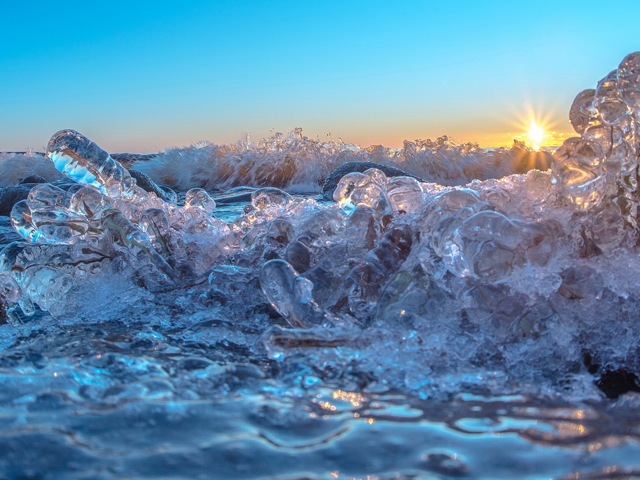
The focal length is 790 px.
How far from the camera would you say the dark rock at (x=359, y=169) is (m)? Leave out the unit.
2.52
